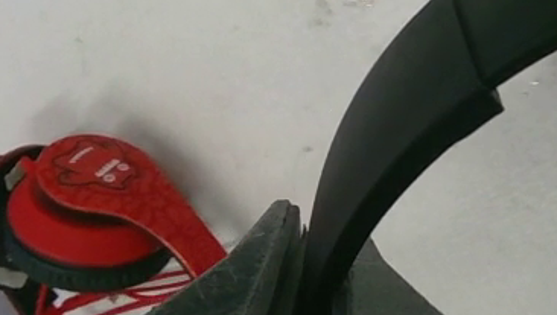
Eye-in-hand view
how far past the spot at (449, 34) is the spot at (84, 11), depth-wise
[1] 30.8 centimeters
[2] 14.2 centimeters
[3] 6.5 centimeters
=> 1
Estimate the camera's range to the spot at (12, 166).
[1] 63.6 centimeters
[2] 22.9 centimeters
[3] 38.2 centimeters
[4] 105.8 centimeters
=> 3
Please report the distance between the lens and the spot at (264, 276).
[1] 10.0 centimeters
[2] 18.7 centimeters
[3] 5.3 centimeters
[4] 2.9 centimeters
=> 1
